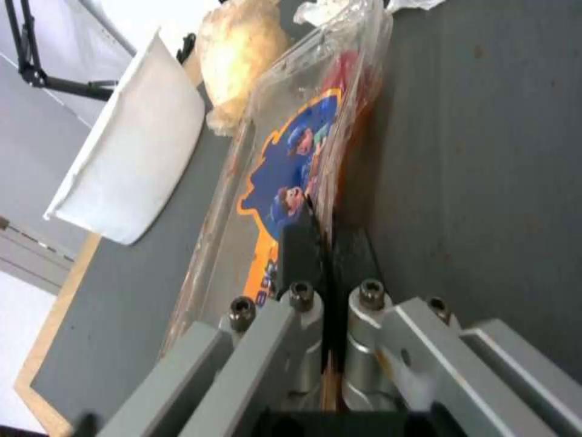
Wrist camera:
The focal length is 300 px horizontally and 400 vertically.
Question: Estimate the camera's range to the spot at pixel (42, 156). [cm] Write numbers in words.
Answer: ninety-seven centimetres

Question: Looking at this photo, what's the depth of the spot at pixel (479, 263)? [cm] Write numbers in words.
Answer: eleven centimetres

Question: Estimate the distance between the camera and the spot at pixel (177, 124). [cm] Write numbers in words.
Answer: thirty-six centimetres

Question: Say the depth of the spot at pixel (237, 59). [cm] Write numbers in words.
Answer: twenty-five centimetres

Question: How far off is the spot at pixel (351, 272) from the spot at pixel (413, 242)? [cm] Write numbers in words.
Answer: four centimetres

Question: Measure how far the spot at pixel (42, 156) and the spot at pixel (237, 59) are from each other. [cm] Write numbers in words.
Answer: one hundred six centimetres

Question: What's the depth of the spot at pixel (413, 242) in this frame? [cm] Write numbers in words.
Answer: thirteen centimetres

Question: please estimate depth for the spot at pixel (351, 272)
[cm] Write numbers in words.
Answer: eleven centimetres

